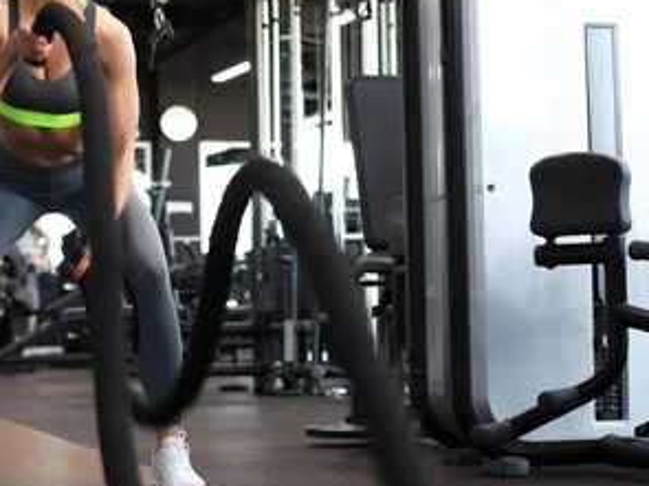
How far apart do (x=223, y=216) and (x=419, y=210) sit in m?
2.23

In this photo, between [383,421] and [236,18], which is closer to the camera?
[383,421]

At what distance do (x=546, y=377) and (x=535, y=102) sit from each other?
0.66 meters

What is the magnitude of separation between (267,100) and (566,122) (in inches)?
169

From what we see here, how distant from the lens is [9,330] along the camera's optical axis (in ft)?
42.5

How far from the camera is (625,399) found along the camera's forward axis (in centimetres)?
416

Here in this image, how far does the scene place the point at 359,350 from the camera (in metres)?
1.40

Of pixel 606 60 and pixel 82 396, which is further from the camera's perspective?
pixel 82 396

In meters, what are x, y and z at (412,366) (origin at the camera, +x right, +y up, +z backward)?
(0.22, -0.30, -4.24)

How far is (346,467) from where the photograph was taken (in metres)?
4.15

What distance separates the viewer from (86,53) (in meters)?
2.16

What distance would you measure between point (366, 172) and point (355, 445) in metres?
0.84

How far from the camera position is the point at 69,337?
13.2m

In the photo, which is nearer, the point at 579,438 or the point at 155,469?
the point at 155,469

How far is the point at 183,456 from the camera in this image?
3.38 m

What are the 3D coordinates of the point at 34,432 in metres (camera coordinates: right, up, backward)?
(-0.93, -0.61, -5.46)

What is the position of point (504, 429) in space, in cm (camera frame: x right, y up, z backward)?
(40, -42, -388)

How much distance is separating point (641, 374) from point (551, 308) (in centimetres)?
28

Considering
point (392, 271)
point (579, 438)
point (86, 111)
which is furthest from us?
point (392, 271)

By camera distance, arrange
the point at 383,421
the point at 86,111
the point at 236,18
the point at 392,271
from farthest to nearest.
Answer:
the point at 236,18, the point at 392,271, the point at 86,111, the point at 383,421

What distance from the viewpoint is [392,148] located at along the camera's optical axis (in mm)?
5228

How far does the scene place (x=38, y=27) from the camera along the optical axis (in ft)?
8.16

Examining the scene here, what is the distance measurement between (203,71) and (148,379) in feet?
53.2
